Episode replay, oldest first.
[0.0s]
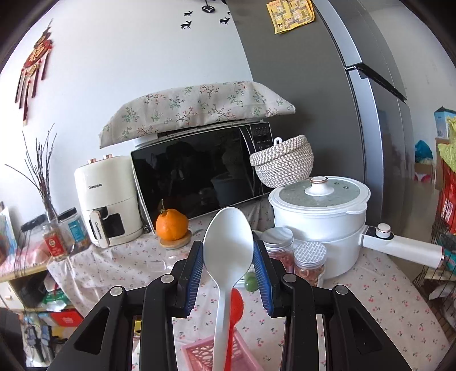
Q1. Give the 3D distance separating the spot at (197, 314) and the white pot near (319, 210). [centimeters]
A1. I'd say 31.3 centimetres.

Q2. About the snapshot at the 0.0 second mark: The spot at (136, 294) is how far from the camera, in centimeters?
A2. The camera is 6.5 centimetres from the spot at (136, 294).

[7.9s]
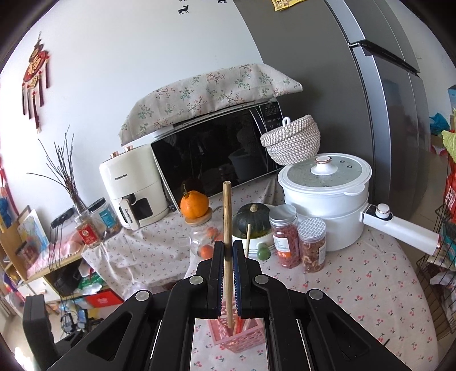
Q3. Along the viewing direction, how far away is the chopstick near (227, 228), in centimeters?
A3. The chopstick near (227, 228) sits about 12.3 centimetres away.

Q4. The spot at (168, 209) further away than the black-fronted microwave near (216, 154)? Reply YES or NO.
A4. YES

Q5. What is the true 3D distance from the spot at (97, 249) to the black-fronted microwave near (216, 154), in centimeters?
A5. About 62.6 centimetres apart.

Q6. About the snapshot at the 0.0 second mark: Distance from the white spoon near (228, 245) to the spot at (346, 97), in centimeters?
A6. Straight line: 56.6 centimetres.

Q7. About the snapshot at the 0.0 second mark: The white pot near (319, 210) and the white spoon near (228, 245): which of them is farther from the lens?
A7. It's the white pot.

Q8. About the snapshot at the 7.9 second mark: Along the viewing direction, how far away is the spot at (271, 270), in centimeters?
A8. About 39.2 centimetres from the camera.

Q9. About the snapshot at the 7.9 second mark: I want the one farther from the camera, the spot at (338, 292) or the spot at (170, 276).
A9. The spot at (170, 276).

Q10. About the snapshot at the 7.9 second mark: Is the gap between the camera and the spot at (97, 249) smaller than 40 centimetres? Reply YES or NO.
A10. NO

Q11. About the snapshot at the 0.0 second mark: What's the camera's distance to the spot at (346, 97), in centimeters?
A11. Somewhere near 38.3 centimetres.

